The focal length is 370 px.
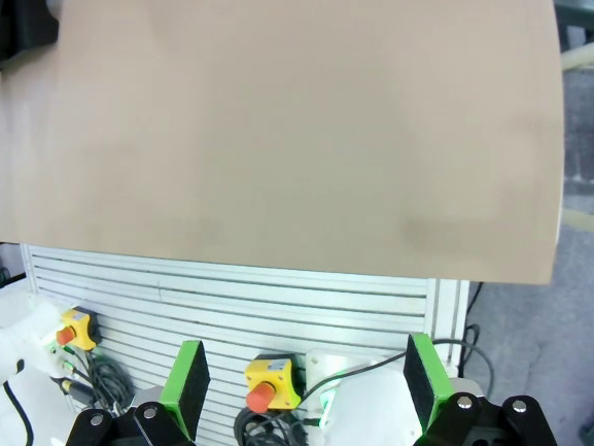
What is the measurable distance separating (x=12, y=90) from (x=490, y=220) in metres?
0.792

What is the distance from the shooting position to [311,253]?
15.95 inches

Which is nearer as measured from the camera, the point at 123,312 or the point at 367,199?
the point at 367,199

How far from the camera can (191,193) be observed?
1.439 ft

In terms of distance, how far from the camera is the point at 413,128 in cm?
34.3

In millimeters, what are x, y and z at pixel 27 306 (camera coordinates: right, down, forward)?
(-875, 260, 969)

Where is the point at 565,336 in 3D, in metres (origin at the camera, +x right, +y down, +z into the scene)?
(0.997, 0.409, 1.089)

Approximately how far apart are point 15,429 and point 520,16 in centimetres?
152.2

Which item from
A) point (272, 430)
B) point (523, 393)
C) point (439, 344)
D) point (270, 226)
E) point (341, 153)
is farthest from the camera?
point (523, 393)

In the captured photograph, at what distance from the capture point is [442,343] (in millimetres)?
511

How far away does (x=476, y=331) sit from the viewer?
117.1 centimetres

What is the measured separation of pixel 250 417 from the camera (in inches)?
25.23

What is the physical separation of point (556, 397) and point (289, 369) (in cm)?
128.8

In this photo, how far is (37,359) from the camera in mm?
710

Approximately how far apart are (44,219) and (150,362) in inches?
14.85

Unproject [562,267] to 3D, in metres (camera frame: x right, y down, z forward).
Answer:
(0.919, 0.144, 1.061)

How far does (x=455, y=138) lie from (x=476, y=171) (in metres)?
0.037

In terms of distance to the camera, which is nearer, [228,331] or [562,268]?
[228,331]

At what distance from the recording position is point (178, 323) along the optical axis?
26.53 inches

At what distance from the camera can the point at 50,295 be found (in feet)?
2.681

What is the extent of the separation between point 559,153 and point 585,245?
3.406 feet

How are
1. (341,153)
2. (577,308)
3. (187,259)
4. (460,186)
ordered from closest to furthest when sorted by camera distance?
(460,186), (341,153), (187,259), (577,308)

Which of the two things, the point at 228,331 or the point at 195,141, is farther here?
the point at 228,331
